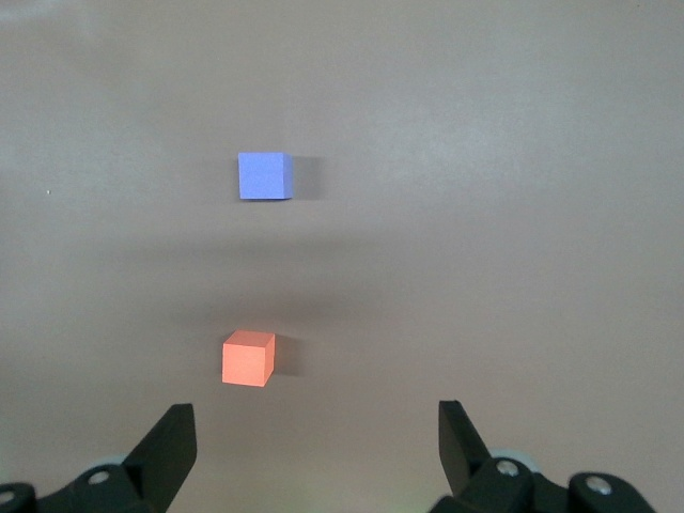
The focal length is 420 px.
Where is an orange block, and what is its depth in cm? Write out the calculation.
Position in the image: (248, 350)
Endpoints: (245, 384), (250, 331)
Apparent size = √((250 − 245)² + (384 − 331)²) = 53 px
Real size ≈ 7.7 cm
Distance = focal length × real size ÷ apparent size = 420 × 7.7 ÷ 53 = 61.0 cm
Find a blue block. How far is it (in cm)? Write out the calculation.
Position in the image: (264, 171)
Endpoints: (265, 153), (265, 199)
Apparent size = 199 − 153 = 46 px
Real size ≈ 5.9 cm
Distance = focal length × real size ÷ apparent size = 420 × 5.9 ÷ 46 = 53.9 cm
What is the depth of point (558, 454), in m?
0.643
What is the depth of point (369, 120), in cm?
57.4
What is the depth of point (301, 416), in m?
0.665
